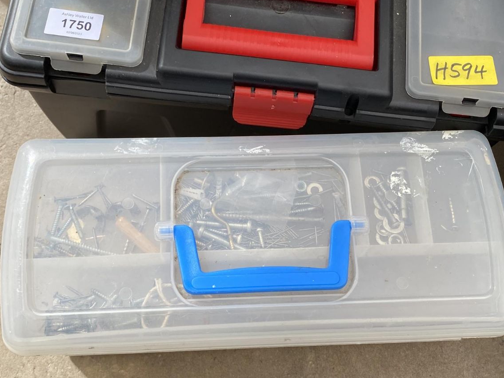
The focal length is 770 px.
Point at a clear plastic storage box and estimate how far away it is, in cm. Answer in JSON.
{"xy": [257, 242], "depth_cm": 56.6}
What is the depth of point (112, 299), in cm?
54.4
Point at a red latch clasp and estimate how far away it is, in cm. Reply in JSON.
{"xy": [271, 107], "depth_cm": 56.5}
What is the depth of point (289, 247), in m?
0.562
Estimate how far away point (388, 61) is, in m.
0.566
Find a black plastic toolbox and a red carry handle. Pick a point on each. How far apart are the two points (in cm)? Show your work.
Black plastic toolbox: pixel (266, 13), depth: about 57.1 cm
Red carry handle: pixel (280, 41), depth: about 55.1 cm
Difference across the image: about 2.6 cm
Depth difference = 57.1 - 55.1 = 2.0 cm
Distance = sqrt(difference across the image^2 + depth difference^2) = sqrt(2.6^2 + 2.0^2) = 3.3 cm
